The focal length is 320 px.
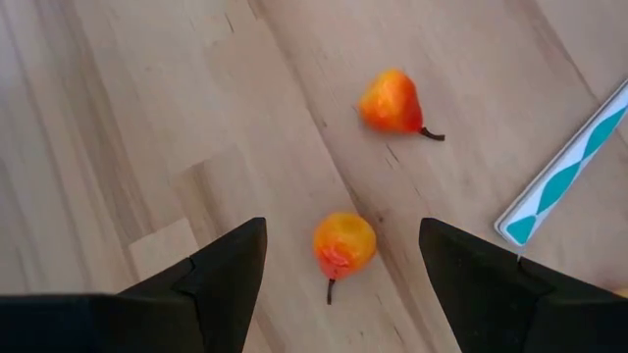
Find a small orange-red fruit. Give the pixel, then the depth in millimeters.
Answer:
[342, 244], 149 millimeters

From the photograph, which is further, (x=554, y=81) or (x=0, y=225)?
(x=0, y=225)

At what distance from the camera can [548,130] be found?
164 mm

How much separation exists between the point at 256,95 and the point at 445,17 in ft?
0.38

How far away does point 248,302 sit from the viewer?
88mm

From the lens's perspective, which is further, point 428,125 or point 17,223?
point 17,223

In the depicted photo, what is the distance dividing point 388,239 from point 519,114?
3.78 inches

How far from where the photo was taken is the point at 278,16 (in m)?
0.19

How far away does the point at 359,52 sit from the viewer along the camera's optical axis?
0.18 metres

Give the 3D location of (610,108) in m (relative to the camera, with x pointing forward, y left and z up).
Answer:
(0.155, -0.145, 0.035)

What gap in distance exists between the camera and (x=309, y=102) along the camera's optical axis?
0.18 metres

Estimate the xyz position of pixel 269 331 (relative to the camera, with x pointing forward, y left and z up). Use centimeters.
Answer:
(17.2, 2.6, -8.3)

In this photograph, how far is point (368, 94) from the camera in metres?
0.16

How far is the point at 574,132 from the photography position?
162 mm

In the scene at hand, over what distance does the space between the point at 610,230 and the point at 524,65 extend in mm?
94

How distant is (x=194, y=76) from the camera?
0.633ft

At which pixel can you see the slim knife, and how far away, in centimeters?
(567, 168), 15.3 centimeters

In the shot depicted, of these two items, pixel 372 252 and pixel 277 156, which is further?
pixel 277 156

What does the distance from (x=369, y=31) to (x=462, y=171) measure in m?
0.09
